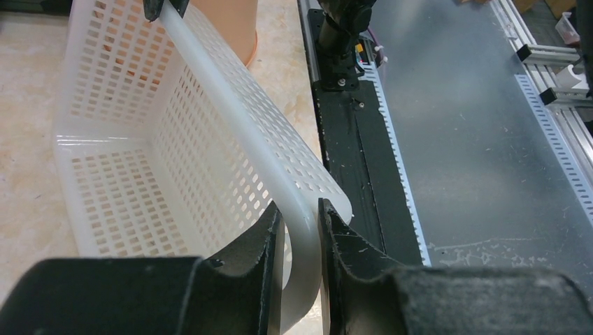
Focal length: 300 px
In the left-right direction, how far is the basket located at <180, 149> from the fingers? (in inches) left by 4.7in
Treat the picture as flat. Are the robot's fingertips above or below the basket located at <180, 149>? below
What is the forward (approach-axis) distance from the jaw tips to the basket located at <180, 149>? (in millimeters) 125mm
